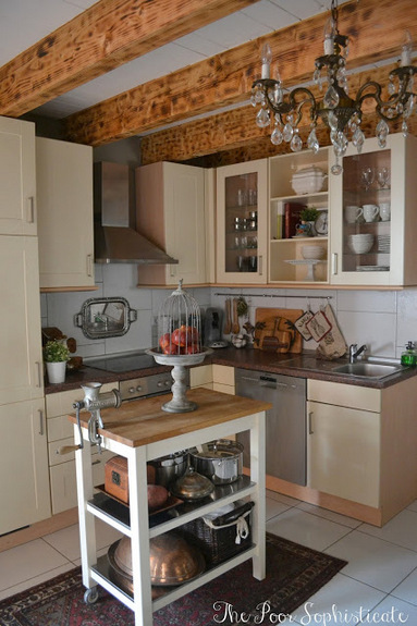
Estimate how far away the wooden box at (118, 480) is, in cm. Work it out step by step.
Opposite edges: (119, 456), (121, 502)
Real size ≈ 19.7 cm
Apparent size = √((121 − 119)² + (502 − 456)²) = 46 px
Focal length ≈ 510 px
Distance = focal length × real size / apparent size = 510 × 19.7 / 46 = 218.4 cm
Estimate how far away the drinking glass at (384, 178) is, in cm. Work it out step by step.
Opposite edges: (383, 167), (383, 189)
Real size ≈ 13.5 cm
Apparent size = 189 − 167 = 22 px
Distance = focal length × real size / apparent size = 510 × 13.5 / 22 = 313.0 cm
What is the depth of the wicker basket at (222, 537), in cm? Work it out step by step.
Opposite edges: (189, 536), (253, 504)
Real size ≈ 33.1 cm
Apparent size = √((253 − 189)² + (536 − 504)²) = 72 px
Distance = focal length × real size / apparent size = 510 × 33.1 / 72 = 234.5 cm
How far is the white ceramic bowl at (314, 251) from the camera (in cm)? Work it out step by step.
Opposite edges: (301, 251), (325, 252)
Real size ≈ 16.7 cm
Apparent size = √((325 − 301)² + (252 − 251)²) = 24 px
Distance = focal length × real size / apparent size = 510 × 16.7 / 24 = 354.9 cm
